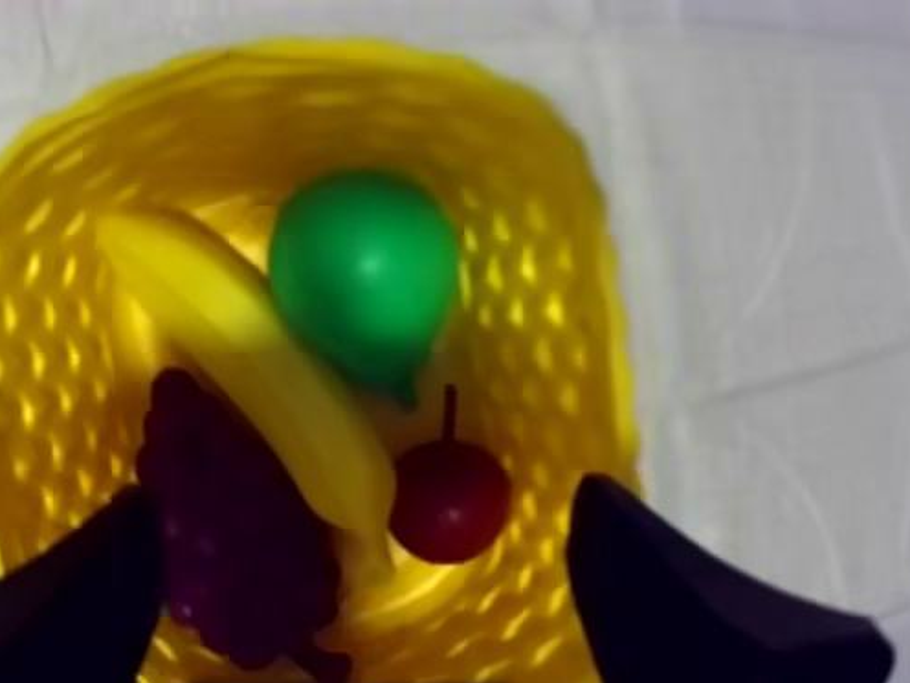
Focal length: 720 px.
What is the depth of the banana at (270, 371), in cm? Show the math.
Real size ≈ 13.4 cm
Edge pixels: (133, 212), (388, 508)
Apparent size = √((388 - 133)² + (508 - 212)²) = 391 px
Distance = focal length × real size / apparent size = 720 × 13.4 / 391 = 24.7 cm
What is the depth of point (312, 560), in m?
0.242
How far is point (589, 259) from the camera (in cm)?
19.0
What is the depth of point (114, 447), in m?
0.243
